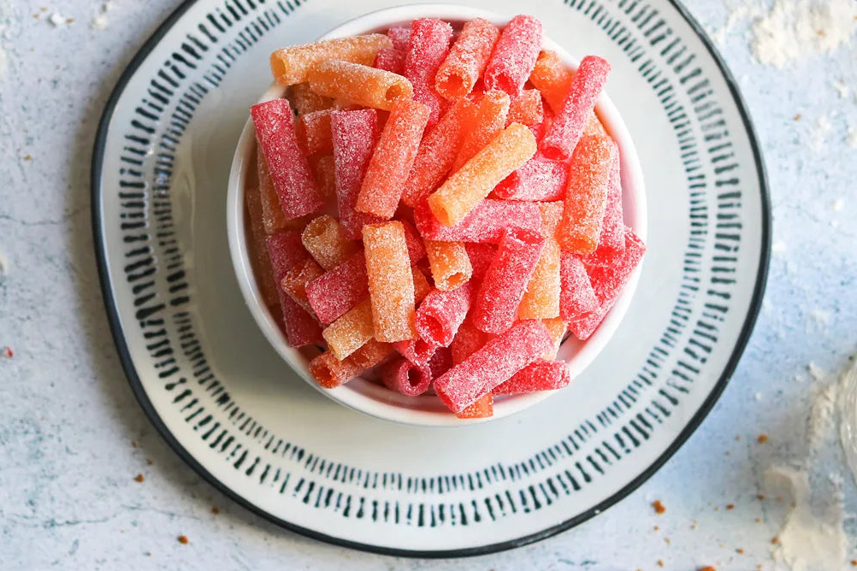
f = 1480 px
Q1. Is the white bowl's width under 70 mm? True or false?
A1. false

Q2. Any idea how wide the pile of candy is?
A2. 117 mm

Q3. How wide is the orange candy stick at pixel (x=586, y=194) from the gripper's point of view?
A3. 12 mm

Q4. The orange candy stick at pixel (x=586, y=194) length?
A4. 35 mm

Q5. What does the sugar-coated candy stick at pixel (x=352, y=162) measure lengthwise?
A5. 36 mm

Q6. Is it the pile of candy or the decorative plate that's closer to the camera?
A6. the pile of candy

